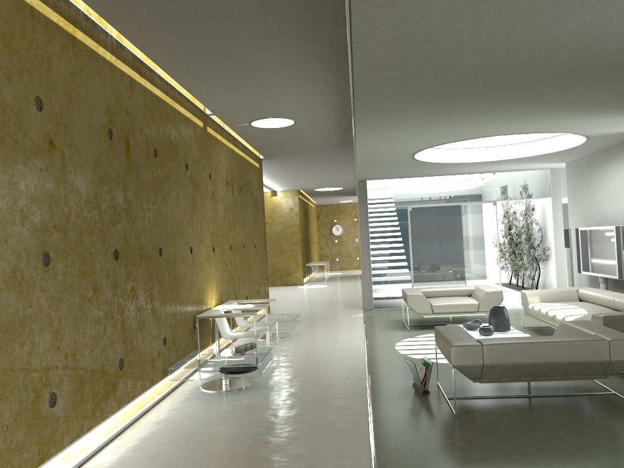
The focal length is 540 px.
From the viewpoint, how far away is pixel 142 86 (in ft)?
17.1

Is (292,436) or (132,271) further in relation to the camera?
(132,271)

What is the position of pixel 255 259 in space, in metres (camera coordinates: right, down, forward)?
(-1.09, 0.48, 10.33)

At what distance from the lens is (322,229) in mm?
26478

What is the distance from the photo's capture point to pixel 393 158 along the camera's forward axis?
27.5 feet

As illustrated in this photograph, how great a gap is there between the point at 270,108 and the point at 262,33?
2.58 metres

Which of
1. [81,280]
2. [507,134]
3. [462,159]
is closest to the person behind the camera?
[81,280]

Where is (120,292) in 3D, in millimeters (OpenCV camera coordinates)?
(-1595, 489, 4498)

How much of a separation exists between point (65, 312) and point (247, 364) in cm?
211

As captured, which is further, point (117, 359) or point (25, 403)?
point (117, 359)

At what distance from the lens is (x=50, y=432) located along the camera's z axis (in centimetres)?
340

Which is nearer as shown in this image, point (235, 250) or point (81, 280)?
point (81, 280)

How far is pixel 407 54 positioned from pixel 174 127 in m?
3.28

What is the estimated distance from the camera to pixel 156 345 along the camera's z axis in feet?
17.1

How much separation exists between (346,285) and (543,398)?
1291cm

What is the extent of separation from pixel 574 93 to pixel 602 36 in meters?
1.53

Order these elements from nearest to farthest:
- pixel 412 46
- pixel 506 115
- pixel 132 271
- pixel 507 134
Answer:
pixel 412 46 < pixel 132 271 < pixel 506 115 < pixel 507 134

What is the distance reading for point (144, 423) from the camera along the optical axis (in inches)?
182

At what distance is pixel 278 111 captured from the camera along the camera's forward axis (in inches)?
294

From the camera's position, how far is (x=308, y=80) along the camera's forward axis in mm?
6133

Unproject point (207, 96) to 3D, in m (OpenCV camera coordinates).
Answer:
(-1.27, -1.67, 6.56)

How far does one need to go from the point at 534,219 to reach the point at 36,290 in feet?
36.1

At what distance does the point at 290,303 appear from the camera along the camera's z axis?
13.3 meters
